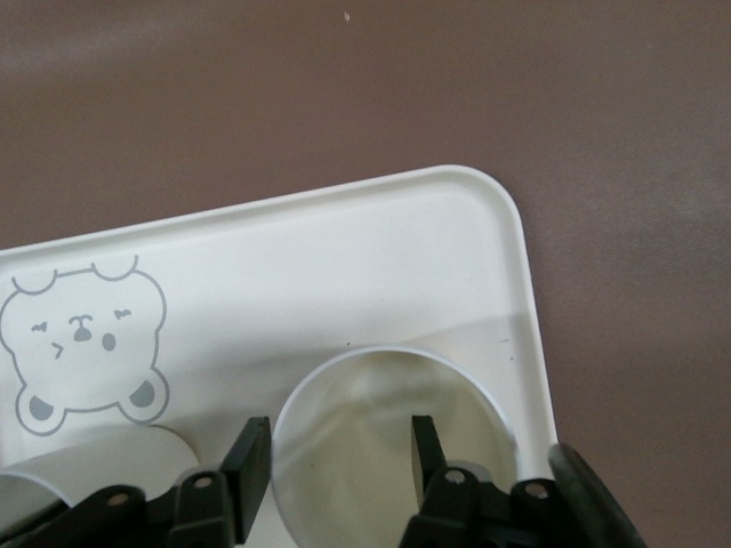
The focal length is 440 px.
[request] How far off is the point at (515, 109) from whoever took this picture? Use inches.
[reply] 8.4
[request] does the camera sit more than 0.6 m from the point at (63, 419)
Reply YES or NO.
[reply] NO
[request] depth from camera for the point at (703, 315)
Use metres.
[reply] 0.200
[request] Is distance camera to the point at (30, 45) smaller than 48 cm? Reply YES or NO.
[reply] YES
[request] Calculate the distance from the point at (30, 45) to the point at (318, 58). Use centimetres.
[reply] 17.2
